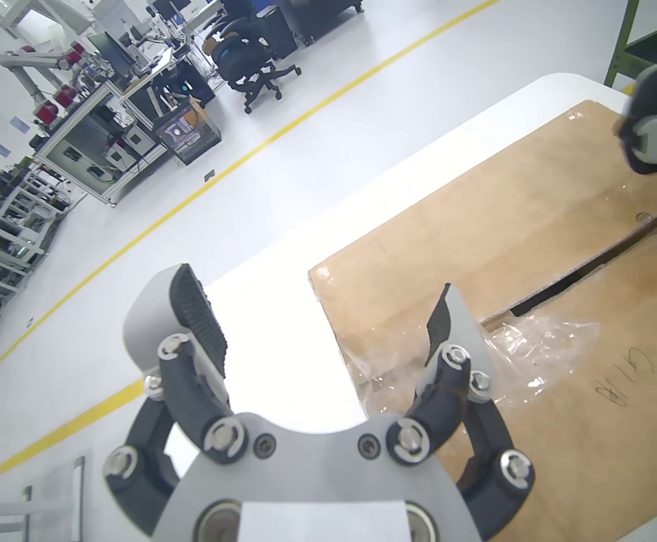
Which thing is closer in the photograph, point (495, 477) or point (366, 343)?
point (495, 477)

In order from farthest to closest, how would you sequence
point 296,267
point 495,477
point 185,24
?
point 185,24 > point 296,267 > point 495,477

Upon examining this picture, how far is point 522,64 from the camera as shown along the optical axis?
1.291m

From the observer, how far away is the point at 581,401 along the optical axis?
125 mm

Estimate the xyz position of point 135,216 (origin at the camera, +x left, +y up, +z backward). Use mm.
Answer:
(1883, 582, -2438)

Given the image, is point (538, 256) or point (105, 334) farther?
point (105, 334)

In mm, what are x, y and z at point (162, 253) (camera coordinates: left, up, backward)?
(1234, 161, -1899)

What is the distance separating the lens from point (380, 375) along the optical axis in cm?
17.7

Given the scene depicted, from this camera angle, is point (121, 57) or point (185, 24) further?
point (185, 24)

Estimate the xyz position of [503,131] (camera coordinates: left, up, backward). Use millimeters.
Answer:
(-328, 255, -416)

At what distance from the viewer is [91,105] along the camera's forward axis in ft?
7.354

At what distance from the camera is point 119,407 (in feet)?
4.466

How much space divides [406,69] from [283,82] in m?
1.377

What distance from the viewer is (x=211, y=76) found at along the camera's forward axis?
3.545 m

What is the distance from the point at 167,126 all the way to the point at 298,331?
279.0cm

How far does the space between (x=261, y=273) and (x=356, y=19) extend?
3653mm

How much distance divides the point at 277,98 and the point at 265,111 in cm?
17.6

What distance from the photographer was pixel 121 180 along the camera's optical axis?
2700 millimetres

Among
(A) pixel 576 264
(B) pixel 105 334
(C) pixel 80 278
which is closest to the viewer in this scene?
(A) pixel 576 264

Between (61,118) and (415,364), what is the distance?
3.854 m

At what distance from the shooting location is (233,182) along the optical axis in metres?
1.952

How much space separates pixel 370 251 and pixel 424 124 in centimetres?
153.8

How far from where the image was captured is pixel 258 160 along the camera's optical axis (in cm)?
195.2
